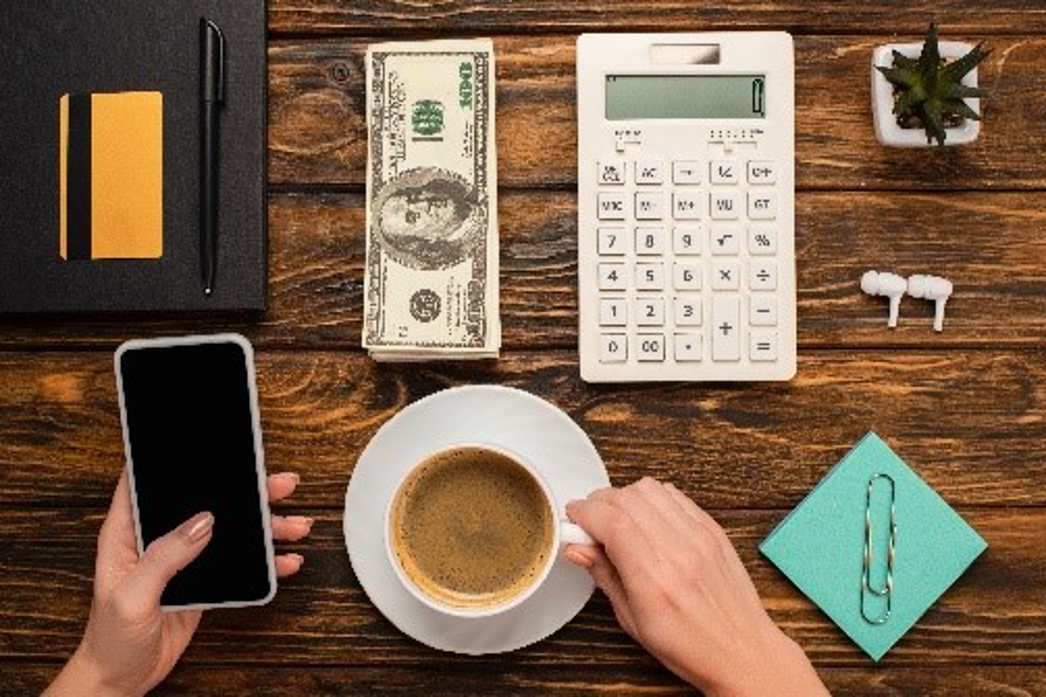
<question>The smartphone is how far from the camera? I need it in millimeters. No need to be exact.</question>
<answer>roughly 963mm</answer>
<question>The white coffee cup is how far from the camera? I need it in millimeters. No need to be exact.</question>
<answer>roughly 980mm</answer>
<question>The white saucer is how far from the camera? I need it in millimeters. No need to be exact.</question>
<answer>roughly 985mm</answer>
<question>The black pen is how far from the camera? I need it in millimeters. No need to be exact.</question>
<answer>roughly 996mm</answer>
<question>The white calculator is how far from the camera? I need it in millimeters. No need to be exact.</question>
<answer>roughly 999mm</answer>
